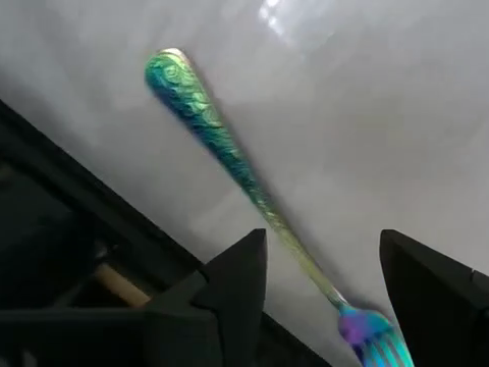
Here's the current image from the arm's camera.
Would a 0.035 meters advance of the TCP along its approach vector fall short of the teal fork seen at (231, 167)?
Yes
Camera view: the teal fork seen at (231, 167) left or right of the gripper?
Hmm, left.
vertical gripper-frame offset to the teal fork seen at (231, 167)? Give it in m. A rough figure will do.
Looks like 0.01 meters up.
